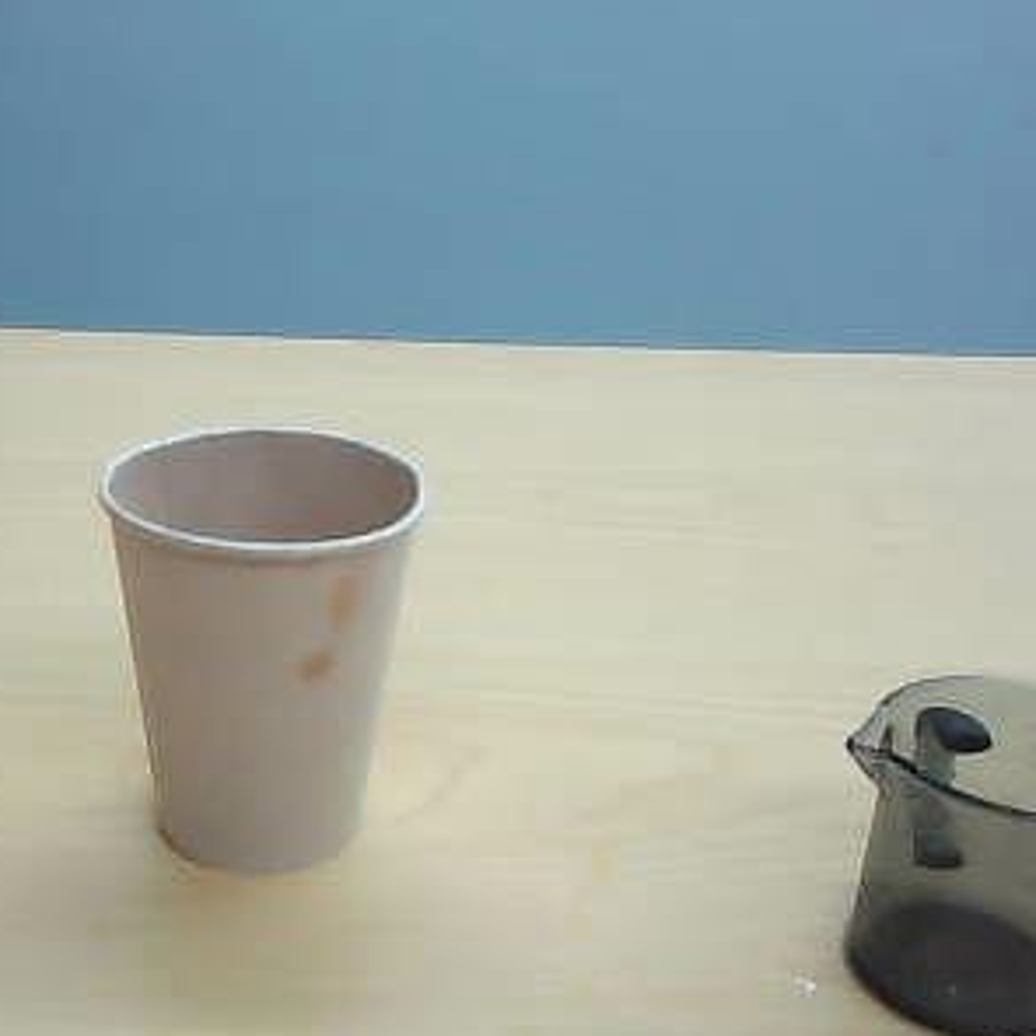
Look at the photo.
1. Pushing it toward the image centre, which direction does the paper cup go: right or left?
right
2. Suppose the image were accidentally flipped left-to-right. On which side of centre would the paper cup then be, right or left?
right
